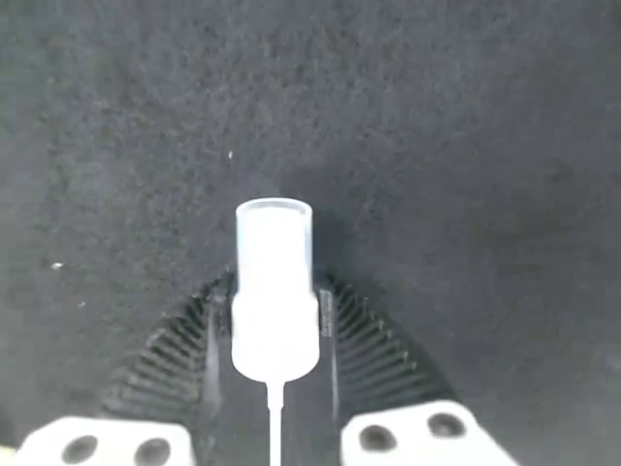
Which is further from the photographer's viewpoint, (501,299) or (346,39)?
(501,299)

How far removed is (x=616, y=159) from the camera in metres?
0.12

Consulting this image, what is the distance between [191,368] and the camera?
9.3cm

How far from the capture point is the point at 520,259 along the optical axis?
0.13 meters

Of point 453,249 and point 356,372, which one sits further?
point 453,249

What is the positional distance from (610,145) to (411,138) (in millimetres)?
52

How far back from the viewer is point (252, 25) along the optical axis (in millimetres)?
102

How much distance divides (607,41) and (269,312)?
0.345 feet

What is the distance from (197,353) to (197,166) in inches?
1.89

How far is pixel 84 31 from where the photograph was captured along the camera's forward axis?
10.2cm

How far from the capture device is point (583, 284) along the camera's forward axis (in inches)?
5.23

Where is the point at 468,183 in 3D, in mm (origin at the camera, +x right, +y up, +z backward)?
(44, 12, -119)

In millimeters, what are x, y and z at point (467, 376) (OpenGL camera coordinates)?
(54, -49, -147)

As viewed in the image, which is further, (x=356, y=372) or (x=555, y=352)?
(x=555, y=352)

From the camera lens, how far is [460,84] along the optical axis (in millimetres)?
108

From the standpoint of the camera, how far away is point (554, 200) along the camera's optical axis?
0.397 ft

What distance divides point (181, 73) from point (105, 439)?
80 millimetres

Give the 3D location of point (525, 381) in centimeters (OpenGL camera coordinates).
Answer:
(7.4, -5.1, -14.8)

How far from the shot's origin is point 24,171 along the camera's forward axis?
116 mm

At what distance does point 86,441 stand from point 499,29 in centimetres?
12.0

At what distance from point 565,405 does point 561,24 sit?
0.406 feet
